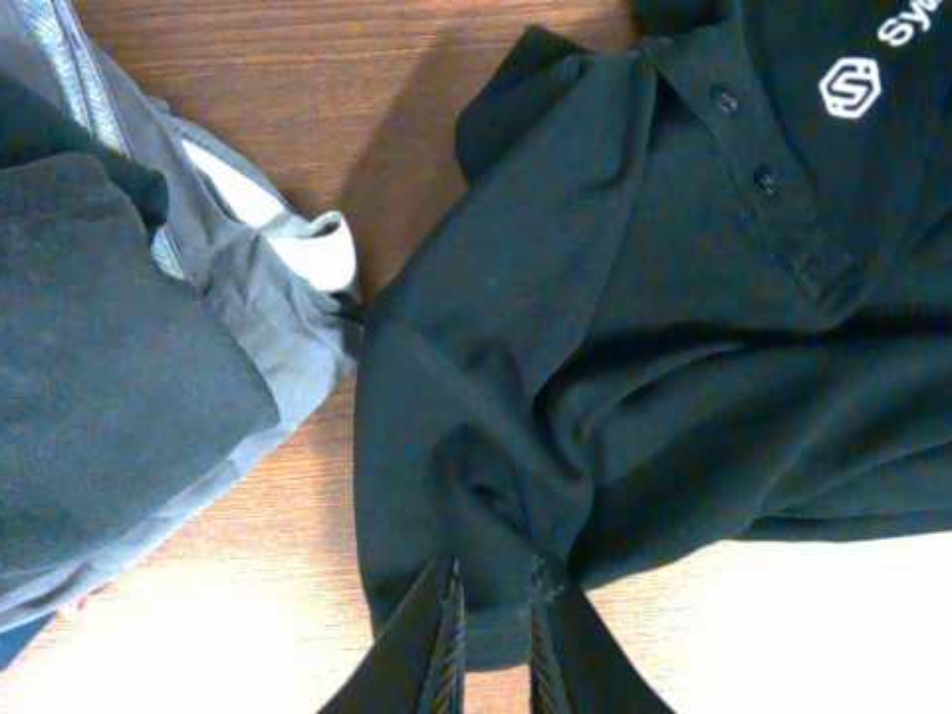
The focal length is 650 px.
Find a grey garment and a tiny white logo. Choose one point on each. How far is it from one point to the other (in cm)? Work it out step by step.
Grey garment: at (286, 324), depth ≈ 25.8 cm
Tiny white logo: at (849, 82), depth ≈ 25.9 cm
Difference in the image plane ≈ 24.8 cm
Depth difference = 25.9 - 25.8 = 0.1 cm
Total distance = √(difference in the image plane² + depth difference²) = √(24.8² + 0.1²) = 24.8 cm
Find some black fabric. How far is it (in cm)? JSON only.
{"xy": [752, 320], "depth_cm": 27.9}
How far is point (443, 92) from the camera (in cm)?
28.8
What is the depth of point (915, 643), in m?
0.298
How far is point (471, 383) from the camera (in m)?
0.258
